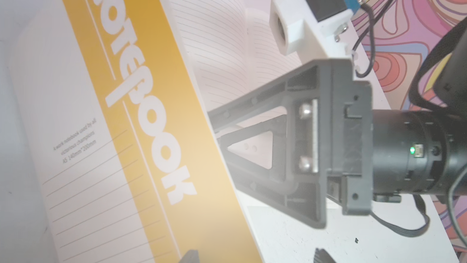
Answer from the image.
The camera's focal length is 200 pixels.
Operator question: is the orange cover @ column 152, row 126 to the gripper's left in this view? yes
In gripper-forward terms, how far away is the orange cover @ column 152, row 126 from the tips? 32 mm
